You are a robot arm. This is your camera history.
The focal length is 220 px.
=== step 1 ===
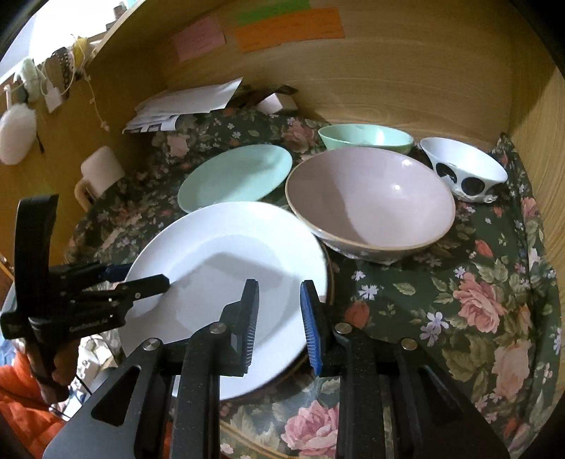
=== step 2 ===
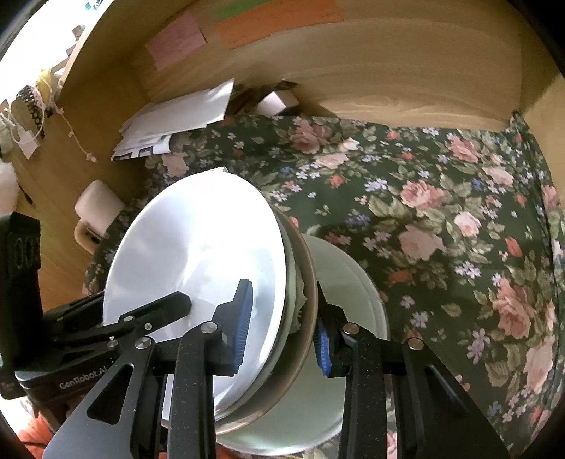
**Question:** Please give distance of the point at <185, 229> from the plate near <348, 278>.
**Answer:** 0.129 m

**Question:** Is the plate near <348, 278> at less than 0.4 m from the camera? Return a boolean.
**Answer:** true

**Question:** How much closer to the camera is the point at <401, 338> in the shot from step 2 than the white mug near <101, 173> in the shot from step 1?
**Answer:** 0.176 m

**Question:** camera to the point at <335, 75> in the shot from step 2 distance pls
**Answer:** 0.277 m

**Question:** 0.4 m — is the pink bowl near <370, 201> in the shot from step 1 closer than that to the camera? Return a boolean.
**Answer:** true

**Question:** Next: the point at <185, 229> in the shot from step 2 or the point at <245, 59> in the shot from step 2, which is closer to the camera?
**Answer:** the point at <185, 229> in the shot from step 2

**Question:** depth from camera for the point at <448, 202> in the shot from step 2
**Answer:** 0.195 m

